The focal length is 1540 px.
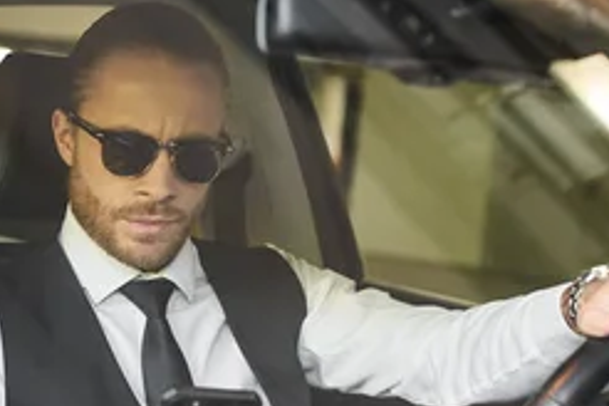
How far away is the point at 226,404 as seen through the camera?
840mm

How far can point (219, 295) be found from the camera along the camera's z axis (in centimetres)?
88

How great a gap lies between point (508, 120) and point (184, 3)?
24 cm

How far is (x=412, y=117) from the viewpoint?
3.28ft

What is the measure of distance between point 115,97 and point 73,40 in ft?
0.16

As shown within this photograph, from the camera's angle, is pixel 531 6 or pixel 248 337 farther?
pixel 531 6

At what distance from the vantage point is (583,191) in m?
0.98

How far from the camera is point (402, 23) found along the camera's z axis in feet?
3.39

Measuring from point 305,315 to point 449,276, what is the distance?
102mm

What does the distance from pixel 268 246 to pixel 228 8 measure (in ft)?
0.49

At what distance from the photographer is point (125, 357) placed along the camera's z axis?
82cm

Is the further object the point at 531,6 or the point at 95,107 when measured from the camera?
the point at 531,6

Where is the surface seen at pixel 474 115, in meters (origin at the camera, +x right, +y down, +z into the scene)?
(0.11, -0.06, 1.01)

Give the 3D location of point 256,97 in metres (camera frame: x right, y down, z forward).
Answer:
(-0.03, -0.06, 0.92)

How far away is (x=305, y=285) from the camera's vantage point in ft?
3.04

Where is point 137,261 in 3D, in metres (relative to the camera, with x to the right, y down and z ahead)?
(-0.09, 0.03, 0.84)

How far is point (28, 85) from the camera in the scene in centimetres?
85

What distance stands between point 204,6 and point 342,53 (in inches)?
4.2

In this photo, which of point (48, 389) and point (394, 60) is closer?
point (48, 389)

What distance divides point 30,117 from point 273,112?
0.16 meters

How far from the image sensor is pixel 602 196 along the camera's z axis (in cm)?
98
